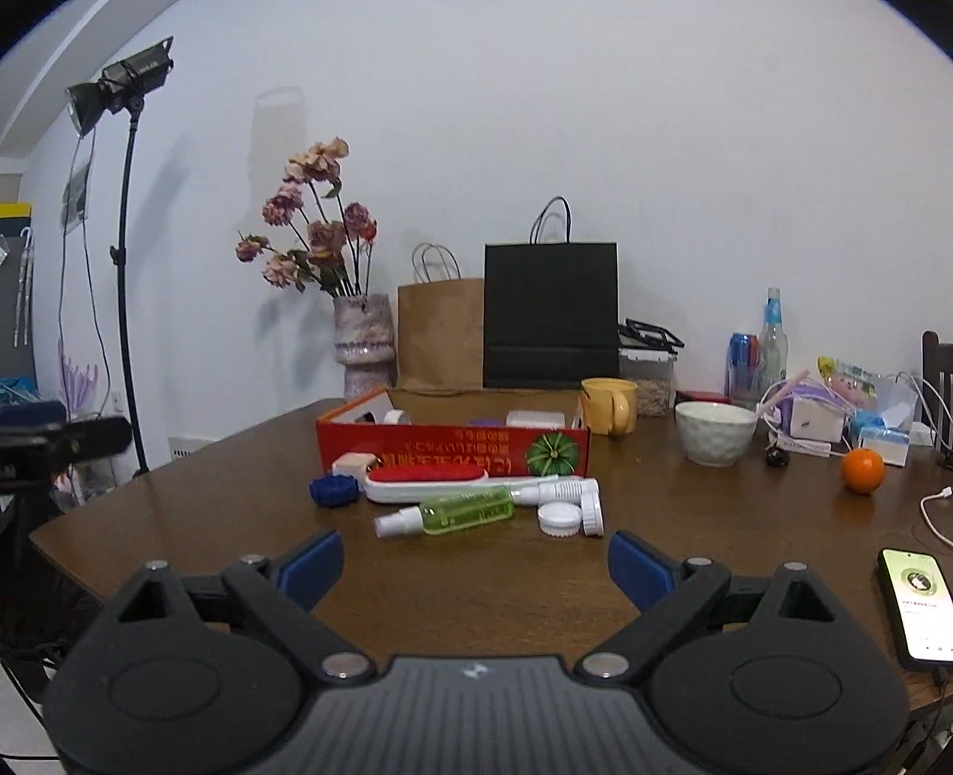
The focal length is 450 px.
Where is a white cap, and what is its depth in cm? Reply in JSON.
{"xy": [560, 520], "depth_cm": 38.4}
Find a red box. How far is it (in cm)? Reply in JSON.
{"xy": [438, 437], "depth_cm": 49.7}
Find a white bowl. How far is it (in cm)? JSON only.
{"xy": [716, 434], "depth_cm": 50.2}
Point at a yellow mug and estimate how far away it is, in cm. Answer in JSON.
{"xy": [610, 402], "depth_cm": 66.3}
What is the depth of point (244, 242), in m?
0.84
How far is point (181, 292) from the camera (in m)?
1.14
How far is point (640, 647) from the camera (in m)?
0.06
